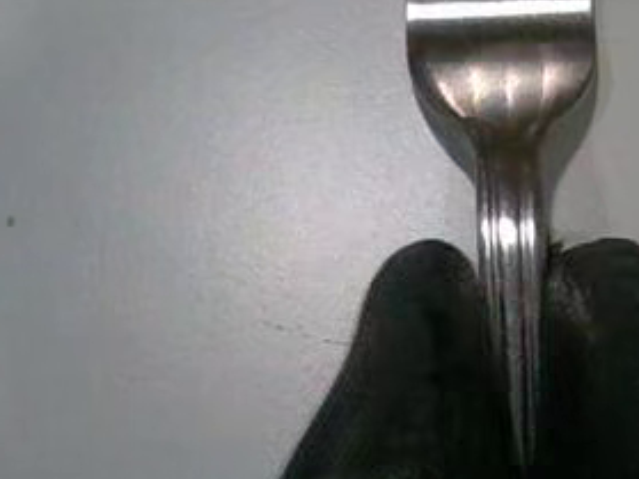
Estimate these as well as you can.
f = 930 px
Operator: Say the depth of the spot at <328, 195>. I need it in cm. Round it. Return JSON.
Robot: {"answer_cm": 12}
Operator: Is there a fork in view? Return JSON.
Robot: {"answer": true}
